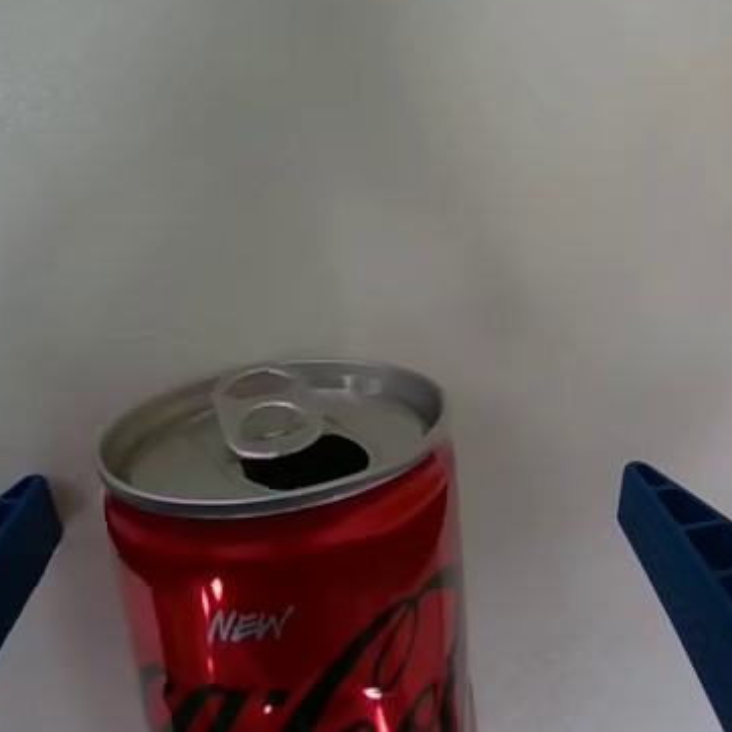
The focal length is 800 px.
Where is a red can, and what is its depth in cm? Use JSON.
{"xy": [306, 627], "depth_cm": 9.6}
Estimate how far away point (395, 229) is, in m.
0.15
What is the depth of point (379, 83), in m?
0.14
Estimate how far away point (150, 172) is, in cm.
13.4
